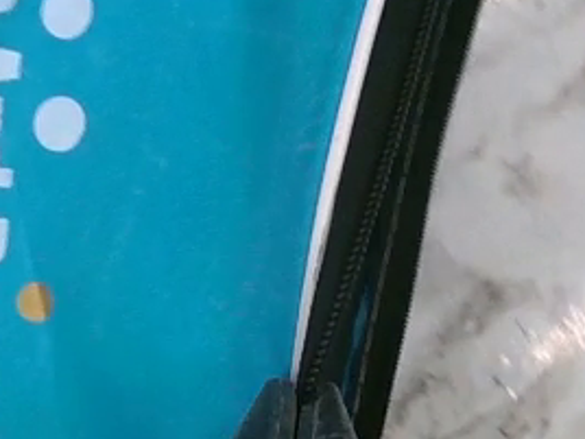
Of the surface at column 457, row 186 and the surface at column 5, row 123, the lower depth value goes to the surface at column 5, row 123.
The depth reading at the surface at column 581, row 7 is 0.29 meters.
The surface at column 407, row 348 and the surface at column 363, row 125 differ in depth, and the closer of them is the surface at column 363, row 125.
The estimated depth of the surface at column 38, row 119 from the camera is 0.19 meters.
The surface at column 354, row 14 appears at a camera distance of 0.16 meters.
